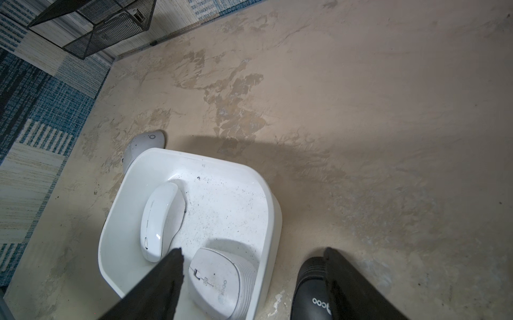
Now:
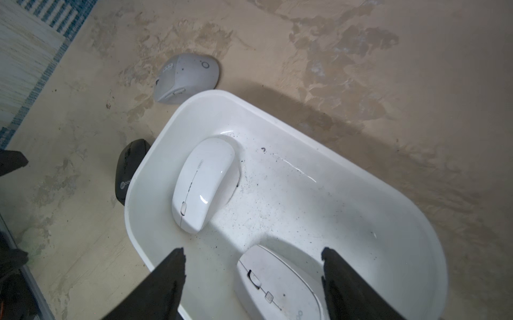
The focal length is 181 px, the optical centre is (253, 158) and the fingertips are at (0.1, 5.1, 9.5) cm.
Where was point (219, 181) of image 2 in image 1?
[166, 212]
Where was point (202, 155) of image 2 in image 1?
[154, 198]
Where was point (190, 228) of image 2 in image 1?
[154, 257]
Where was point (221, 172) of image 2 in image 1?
[167, 204]
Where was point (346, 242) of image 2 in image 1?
[259, 219]
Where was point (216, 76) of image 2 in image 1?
[162, 141]
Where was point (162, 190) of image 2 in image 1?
[131, 235]
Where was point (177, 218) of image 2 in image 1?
[144, 254]
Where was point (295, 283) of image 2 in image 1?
[221, 262]
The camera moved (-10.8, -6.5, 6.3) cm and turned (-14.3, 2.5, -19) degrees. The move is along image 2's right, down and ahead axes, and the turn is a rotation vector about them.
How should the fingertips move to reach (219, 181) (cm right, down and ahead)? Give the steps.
Same point in image 1: (166, 212)
Lens distortion: small
Corrected for the turn = (166, 212) rotated by (14.3, -2.5, 19) degrees = (153, 135)
Shift in x = 153 - 219 = -66 px
Pixels from centre = 153 - 253 = -100 px
Depth = (focal length * move right - pixels from centre * move ahead) / shift = (181 * (-10.8) - (-100) * 6.3) / (-66) = (-1954.8 - (-630)) / (-66) = -1324.8 / (-66) = 20.1 cm
Right of the camera = (x - centre x) * depth / focal length = (219 - 253) * 20.1 / 181 = -3.8 cm
Down from the camera = (y - centre y) * depth / focal length = (181 - 158) * 20.1 / 181 = 2.6 cm
From the fingertips = (right, down, depth) - fingertips = (-3.8, 2.6, 20.1) - (0.1, 5.1, 9.5) = (-3.9, -2.5, 10.6) cm
Is that point where the fingertips would close? no
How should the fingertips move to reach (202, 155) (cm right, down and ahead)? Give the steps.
Same point in image 1: (154, 198)
Lens distortion: small
Corrected for the turn = (154, 198) rotated by (14.3, -2.5, 19) degrees = (143, 117)
Shift in x = 143 - 202 = -59 px
Pixels from centre = 143 - 253 = -110 px
Depth = (focal length * move right - pixels from centre * move ahead) / shift = (181 * (-10.8) - (-110) * 6.3) / (-59) = (-1954.8 - (-693)) / (-59) = -1261.8 / (-59) = 21.4 cm
Right of the camera = (x - centre x) * depth / focal length = (202 - 253) * 21.4 / 181 = -6.0 cm
Down from the camera = (y - centre y) * depth / focal length = (155 - 158) * 21.4 / 181 = -0.4 cm
From the fingertips = (right, down, depth) - fingertips = (-6.0, -0.4, 21.4) - (0.1, 5.1, 9.5) = (-6.1, -5.5, 11.9) cm
Is that point where the fingertips would close? no
